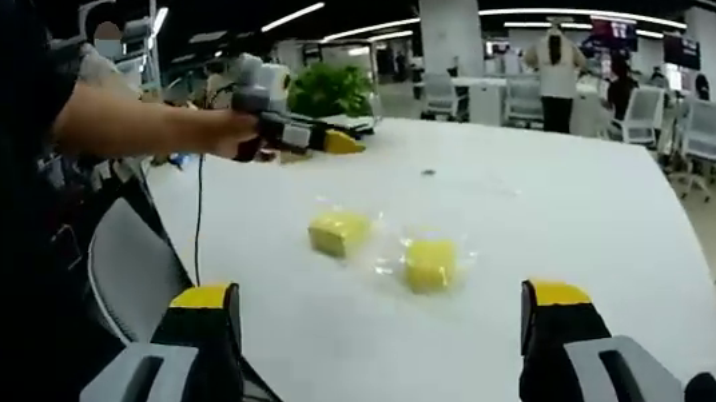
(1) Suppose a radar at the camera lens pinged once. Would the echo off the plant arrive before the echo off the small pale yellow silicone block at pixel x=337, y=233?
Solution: no
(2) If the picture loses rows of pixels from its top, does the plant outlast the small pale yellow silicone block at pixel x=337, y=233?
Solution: no
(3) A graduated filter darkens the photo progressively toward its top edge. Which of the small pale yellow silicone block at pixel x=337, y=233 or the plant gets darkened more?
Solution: the plant
